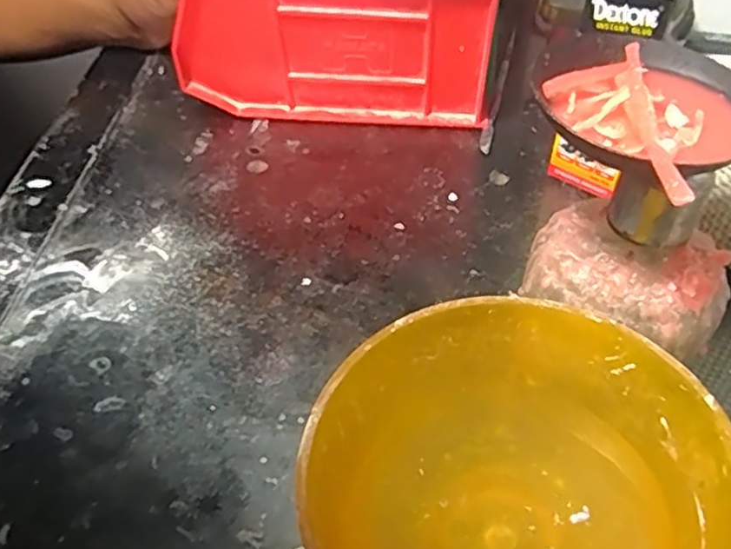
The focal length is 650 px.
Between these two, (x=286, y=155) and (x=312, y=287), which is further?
(x=286, y=155)

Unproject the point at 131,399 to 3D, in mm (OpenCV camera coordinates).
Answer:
(-87, 49, 254)

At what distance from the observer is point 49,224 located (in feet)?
1.099

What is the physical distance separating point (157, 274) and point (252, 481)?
4.61 inches

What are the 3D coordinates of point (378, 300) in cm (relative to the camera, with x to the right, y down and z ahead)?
(0.7, 1.3, 28.8)

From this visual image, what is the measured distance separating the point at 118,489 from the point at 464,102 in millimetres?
270

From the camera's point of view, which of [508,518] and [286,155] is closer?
[508,518]

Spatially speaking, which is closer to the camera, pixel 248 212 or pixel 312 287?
pixel 312 287

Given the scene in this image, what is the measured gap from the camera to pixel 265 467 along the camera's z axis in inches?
8.97

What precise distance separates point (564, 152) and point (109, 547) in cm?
27.2

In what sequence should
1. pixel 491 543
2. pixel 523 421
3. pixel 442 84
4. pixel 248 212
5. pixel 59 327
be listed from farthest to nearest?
pixel 442 84, pixel 248 212, pixel 59 327, pixel 523 421, pixel 491 543

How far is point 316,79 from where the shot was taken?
379 mm

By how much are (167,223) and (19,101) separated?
0.674 m

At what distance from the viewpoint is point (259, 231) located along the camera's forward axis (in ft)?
1.065

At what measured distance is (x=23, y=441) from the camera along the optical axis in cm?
24.1

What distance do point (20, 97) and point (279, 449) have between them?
2.658ft

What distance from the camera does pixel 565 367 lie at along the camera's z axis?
0.198 metres

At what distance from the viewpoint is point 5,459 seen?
236 mm

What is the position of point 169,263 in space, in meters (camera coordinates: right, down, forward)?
(-0.085, -0.003, 0.308)

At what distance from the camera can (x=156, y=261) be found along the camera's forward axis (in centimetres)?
30.9

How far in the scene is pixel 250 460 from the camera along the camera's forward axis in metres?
0.230

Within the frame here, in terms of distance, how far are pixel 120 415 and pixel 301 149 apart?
0.606 ft

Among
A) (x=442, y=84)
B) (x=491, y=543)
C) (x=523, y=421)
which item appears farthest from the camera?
(x=442, y=84)
